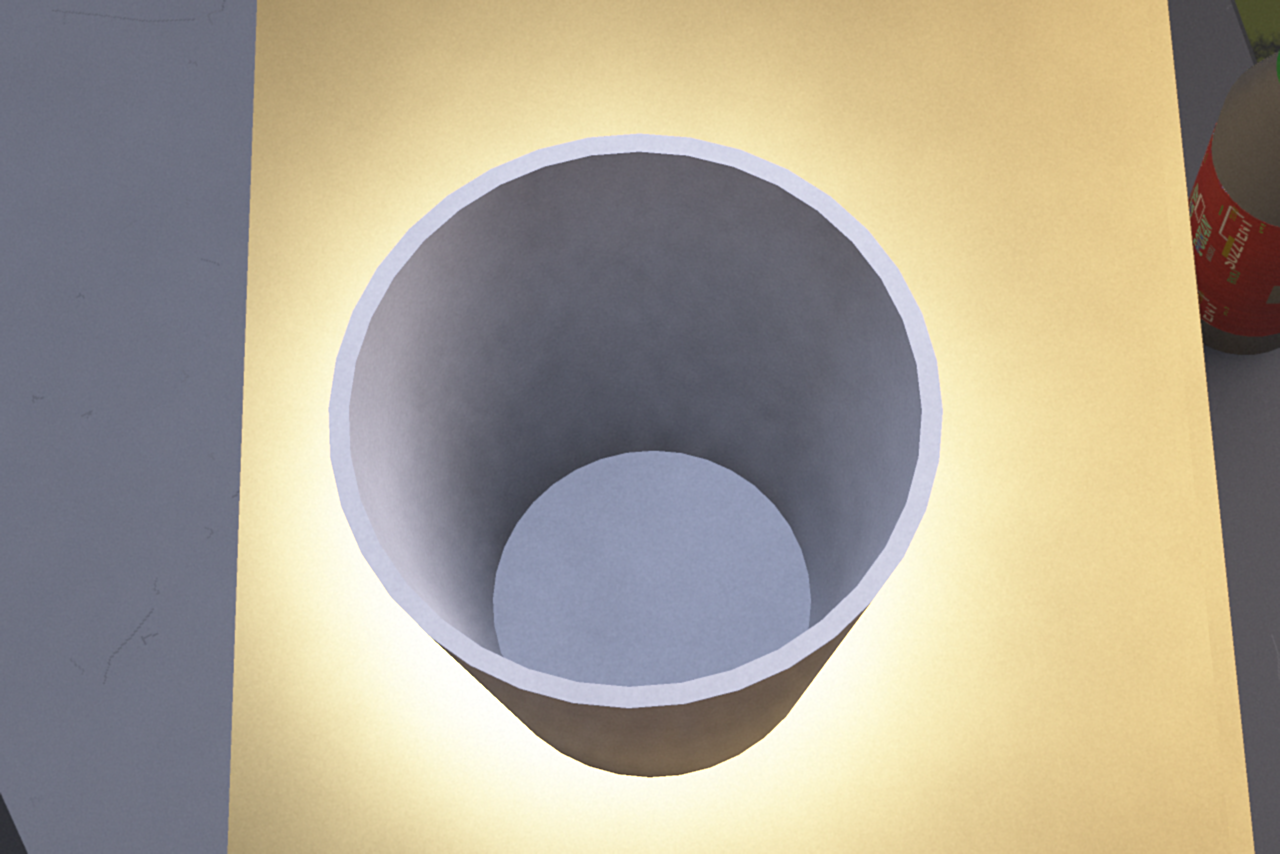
Input: In three-dimensional space, how far apart are the spot at pixel (293, 206) and the cup at pixel (637, 440)?
Output: The actual distance between the spot at pixel (293, 206) and the cup at pixel (637, 440) is close to 83 millimetres.
Input: In three-dimensional space, how far apart are the spot at pixel (610, 229) and the spot at pixel (480, 411)?
Output: The actual distance between the spot at pixel (610, 229) and the spot at pixel (480, 411) is close to 43 millimetres.
Input: In three-dimensional space, how far apart are the spot at pixel (905, 590) and the spot at pixel (35, 390)?
Output: The actual distance between the spot at pixel (905, 590) and the spot at pixel (35, 390) is close to 430 millimetres.
